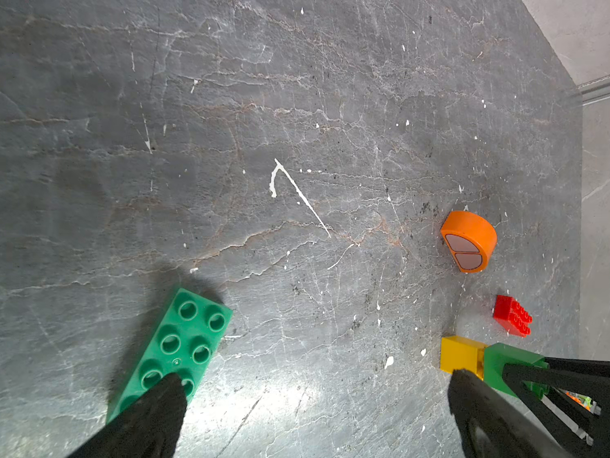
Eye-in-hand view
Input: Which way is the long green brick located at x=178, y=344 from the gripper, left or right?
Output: Horizontally, the long green brick located at x=178, y=344 is offset from the gripper to the left.
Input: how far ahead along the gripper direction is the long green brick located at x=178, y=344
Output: The along-axis distance from the fingertips to the long green brick located at x=178, y=344 works out to 3.7 centimeters.
